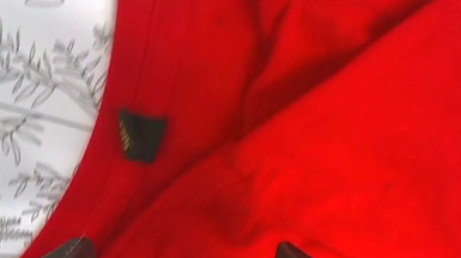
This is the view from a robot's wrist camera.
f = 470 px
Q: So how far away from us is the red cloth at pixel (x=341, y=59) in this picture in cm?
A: 15 centimetres
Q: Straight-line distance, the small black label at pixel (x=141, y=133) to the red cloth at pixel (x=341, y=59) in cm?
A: 7 centimetres
